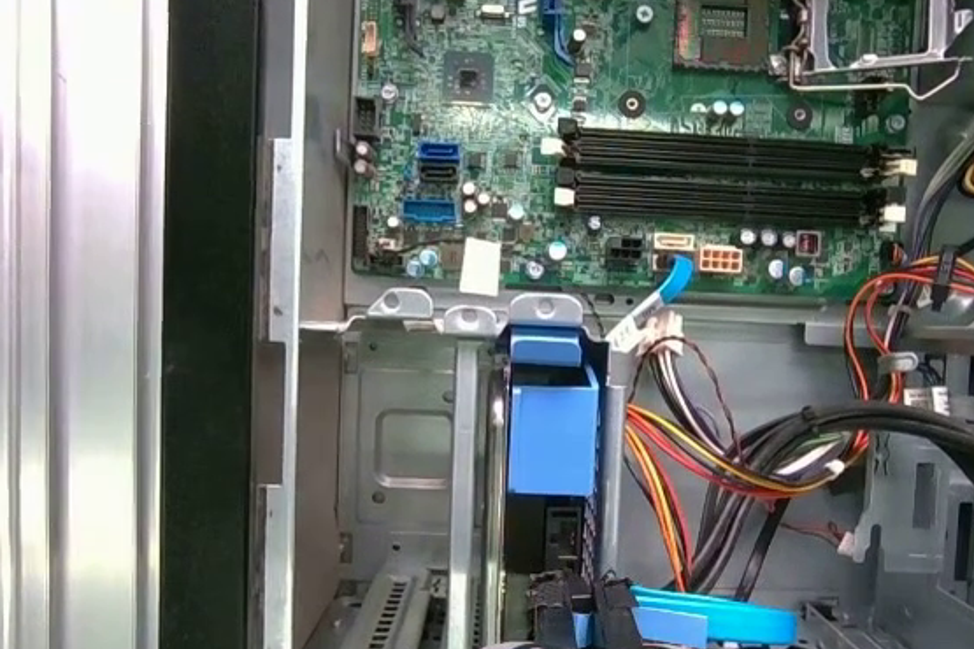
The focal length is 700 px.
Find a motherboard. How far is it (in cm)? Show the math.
Position in the image: (578, 99)
Edge pixels: (357, 95), (908, 115)
Span in pixels = √((908 - 357)² + (115 - 95)²) = 551 px
Actual span ≈ 24.2 cm
Distance = focal length × actual span / span in pixels = 700 × 24.2 / 551 = 30.7 cm
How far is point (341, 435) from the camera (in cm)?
31.6
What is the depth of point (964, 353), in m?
0.27
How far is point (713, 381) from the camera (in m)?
0.32
